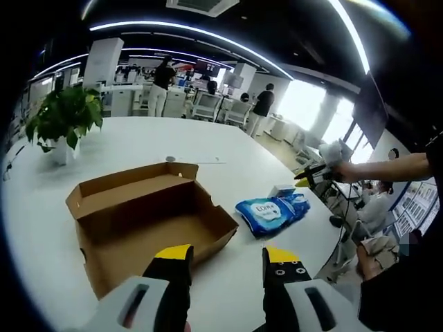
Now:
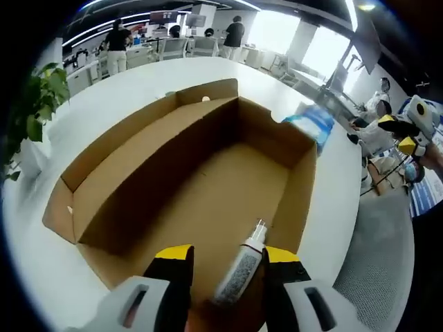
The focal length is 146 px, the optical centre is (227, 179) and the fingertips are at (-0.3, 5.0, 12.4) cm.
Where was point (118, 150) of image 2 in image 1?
[114, 189]
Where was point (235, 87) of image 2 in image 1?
[195, 172]
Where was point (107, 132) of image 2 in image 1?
[112, 175]
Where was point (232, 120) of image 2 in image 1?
[190, 196]
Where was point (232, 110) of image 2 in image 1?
[189, 189]
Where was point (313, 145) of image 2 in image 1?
[235, 228]
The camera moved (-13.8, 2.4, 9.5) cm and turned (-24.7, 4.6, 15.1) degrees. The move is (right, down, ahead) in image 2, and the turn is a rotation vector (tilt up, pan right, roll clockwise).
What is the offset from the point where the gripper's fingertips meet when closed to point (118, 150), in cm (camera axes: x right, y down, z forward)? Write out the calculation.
Same point in image 1: (114, 189)
Lens distortion: too large to triangulate
Depth by eye ≈ 18.3 cm
Right of the camera ≈ -17.6 cm
Down from the camera ≈ -4.6 cm
Offset = (right, down, depth) - fingertips = (-17.6, -4.6, 18.3) - (-0.3, 5.0, 12.4) = (-17.3, -9.6, 5.9) cm
If I closed now, would that point be between the fingertips? no
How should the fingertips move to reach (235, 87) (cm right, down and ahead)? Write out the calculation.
Same point in image 1: (195, 172)
Lens distortion: significant, but it mostly cancels in the depth
Corrected for the turn = (195, 172) rotated by (24.7, -4.6, -15.1) degrees = (168, 115)
Disparity in x = 168 - 235 = -67 px
Pixels from centre = 168 - 227 = -59 px
Depth = (focal length · move right - pixels from centre · move ahead) / disparity = (146 · (-13.8) - (-59) · 9.5) / (-67) = (-2014.8 - (-560.5)) / (-67) = -1454.3 / (-67) = 21.7 cm
Right of the camera ≈ 1.3 cm
Down from the camera ≈ -15.9 cm
Offset = (right, down, depth) - fingertips = (1.3, -15.9, 21.7) - (-0.3, 5.0, 12.4) = (1.6, -20.9, 9.3) cm
If I closed now, would that point be between the fingertips? no
